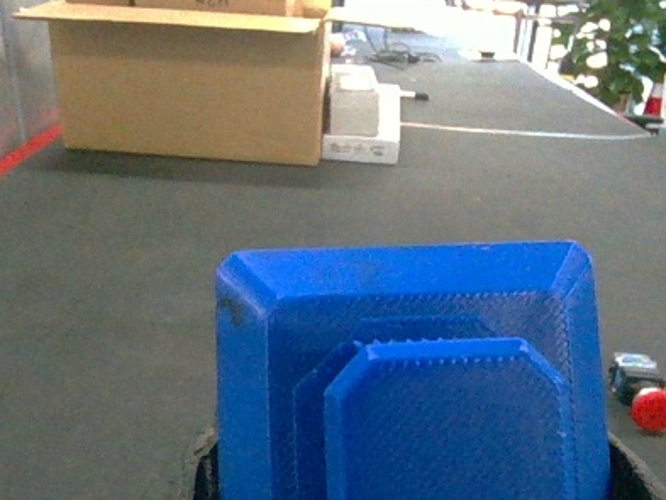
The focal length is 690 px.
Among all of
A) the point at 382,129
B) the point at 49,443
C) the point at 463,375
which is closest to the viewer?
the point at 463,375

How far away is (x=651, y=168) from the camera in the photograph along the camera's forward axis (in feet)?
4.445

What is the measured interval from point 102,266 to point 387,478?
81.3cm

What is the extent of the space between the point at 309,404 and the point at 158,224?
3.013ft

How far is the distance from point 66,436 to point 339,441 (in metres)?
0.539

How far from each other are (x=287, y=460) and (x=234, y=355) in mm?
14

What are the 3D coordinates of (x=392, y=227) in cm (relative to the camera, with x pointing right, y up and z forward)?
(8.6, 3.1, 99.8)

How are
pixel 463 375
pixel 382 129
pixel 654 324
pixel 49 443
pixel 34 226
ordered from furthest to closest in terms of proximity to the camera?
1. pixel 382 129
2. pixel 34 226
3. pixel 654 324
4. pixel 49 443
5. pixel 463 375

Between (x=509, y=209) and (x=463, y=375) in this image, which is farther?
(x=509, y=209)

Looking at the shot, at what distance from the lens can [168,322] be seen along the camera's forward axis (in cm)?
71.8

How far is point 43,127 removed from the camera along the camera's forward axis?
135.2 cm

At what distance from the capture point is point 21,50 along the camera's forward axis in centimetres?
125.6

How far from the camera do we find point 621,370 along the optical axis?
0.617m

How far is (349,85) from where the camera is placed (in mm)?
1291

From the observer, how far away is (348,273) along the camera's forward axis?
0.259ft

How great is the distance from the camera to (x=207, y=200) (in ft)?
3.452

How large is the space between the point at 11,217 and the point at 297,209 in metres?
0.402

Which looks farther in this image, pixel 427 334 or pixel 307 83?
pixel 307 83

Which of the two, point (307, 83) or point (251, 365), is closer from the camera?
point (251, 365)

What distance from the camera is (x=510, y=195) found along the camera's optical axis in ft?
3.789

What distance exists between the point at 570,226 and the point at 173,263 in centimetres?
59.1

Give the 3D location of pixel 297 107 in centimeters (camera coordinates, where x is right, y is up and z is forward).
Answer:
(-6.1, 24.3, 118.5)

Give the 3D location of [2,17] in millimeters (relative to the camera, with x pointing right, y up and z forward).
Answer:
(-559, 393, 1182)
